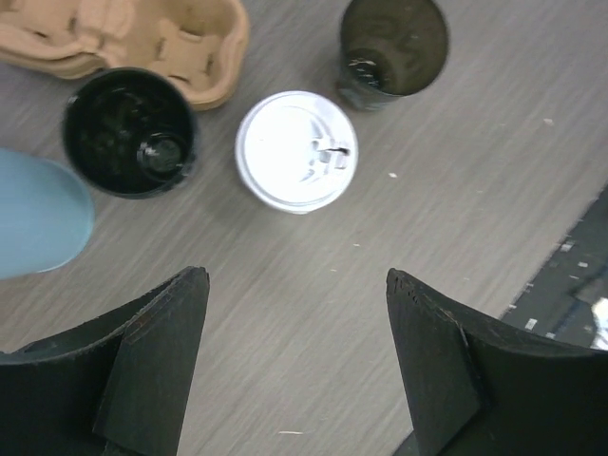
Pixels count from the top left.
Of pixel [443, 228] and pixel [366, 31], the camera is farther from pixel [443, 228].
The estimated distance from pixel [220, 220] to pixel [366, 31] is 22 cm.
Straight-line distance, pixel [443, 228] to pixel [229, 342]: 25 cm.
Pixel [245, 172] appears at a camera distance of 27 cm.
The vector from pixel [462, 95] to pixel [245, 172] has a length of 26 cm.
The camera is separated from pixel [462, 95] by 39 cm.
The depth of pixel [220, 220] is 36 cm.
